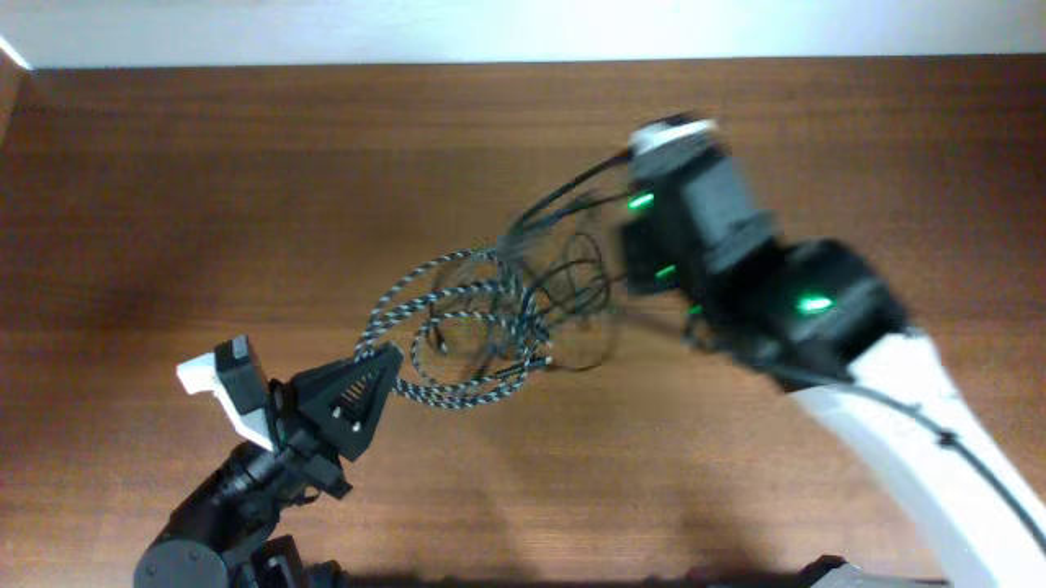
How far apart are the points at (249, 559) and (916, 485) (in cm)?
45.8
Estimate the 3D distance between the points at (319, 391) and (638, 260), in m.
0.256
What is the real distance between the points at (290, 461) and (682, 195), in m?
0.315
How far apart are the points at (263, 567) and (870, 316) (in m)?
0.444
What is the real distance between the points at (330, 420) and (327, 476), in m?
0.040
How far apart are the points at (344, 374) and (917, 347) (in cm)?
37.5
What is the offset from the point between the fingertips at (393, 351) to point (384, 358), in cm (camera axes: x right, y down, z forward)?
-0.5, 0.4, -0.6
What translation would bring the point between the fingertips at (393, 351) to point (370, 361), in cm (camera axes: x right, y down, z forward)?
-1.5, 0.6, -1.2
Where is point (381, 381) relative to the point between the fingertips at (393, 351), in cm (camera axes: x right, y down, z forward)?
-0.8, 2.2, -0.3
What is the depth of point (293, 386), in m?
0.555
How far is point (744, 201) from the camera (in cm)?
43.9
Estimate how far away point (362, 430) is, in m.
0.560
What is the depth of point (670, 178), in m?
0.442
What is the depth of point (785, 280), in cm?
41.3
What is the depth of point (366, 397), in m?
0.577
